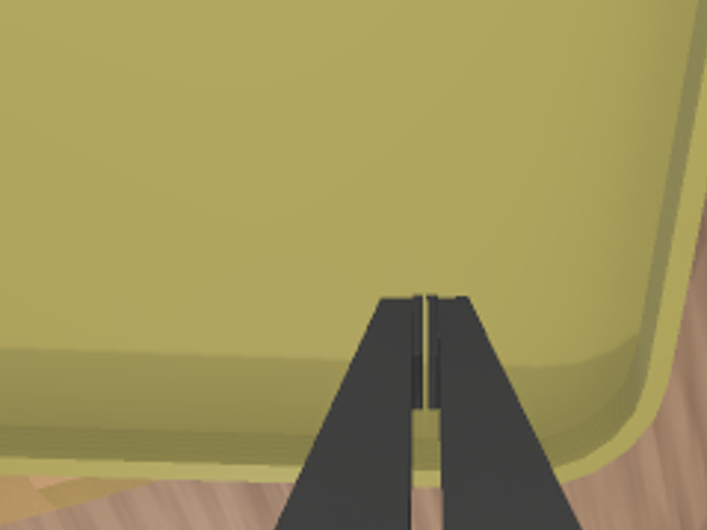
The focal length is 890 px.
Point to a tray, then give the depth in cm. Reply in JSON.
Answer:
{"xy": [199, 16], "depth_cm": 25.0}

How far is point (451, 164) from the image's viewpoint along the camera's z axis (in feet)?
0.877

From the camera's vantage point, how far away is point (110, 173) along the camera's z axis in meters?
0.276

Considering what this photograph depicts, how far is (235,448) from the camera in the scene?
317 millimetres

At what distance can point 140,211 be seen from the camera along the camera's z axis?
0.927 ft

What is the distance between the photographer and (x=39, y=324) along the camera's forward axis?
306mm

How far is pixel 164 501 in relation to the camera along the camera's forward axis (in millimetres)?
347

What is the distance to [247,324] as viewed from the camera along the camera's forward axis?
0.301 metres
